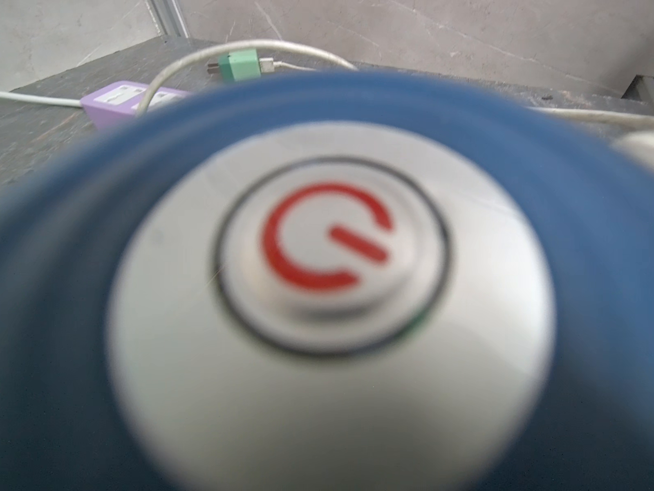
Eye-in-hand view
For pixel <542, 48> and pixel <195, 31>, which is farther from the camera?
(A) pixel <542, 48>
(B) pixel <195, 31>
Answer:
B
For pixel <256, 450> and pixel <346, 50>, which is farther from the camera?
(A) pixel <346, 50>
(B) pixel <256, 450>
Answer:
A
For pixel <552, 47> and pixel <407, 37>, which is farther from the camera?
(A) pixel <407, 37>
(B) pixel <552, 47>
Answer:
A
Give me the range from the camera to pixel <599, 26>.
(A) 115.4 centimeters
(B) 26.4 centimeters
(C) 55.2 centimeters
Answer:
B
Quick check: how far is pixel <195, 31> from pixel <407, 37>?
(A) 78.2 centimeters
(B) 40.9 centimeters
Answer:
B
